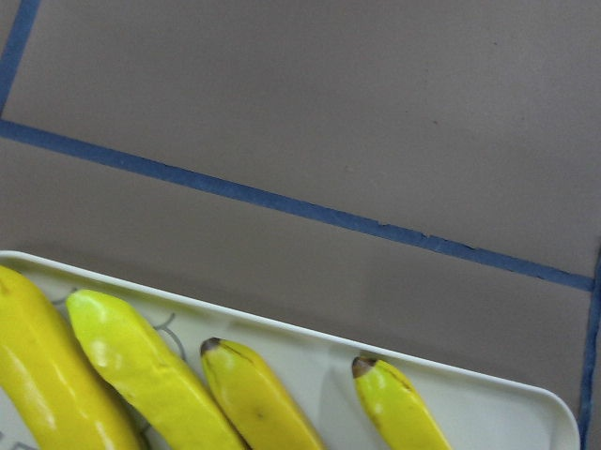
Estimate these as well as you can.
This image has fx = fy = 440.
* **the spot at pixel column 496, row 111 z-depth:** 0.31 m
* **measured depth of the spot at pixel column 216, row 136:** 0.27 m
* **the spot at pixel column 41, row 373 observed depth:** 0.21 m
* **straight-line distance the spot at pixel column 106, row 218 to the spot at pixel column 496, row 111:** 0.27 m
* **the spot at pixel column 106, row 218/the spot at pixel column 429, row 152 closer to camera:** The spot at pixel column 106, row 218
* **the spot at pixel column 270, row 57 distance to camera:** 0.28 m
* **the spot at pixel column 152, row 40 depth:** 0.27 m
